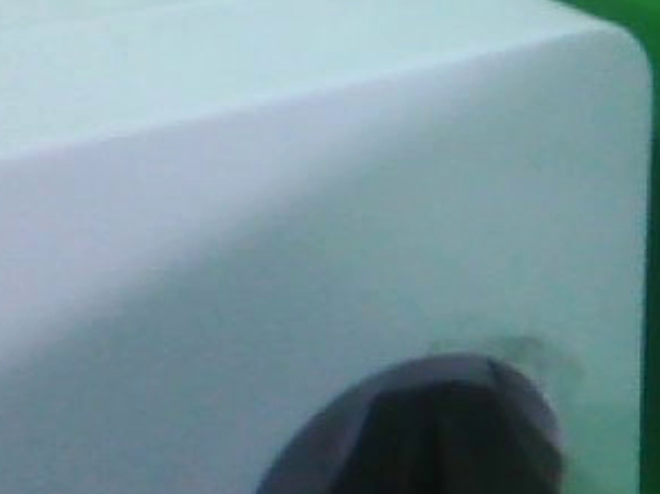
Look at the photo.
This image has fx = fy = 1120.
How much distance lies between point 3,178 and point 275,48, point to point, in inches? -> 1.2 inches.
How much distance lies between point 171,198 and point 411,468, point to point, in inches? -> 1.3 inches.
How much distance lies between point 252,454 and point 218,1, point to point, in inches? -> 1.9 inches.
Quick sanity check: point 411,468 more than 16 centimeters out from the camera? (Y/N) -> N.
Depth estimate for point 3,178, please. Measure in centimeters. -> 8.2 centimeters.
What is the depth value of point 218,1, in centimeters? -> 11.9 centimeters.
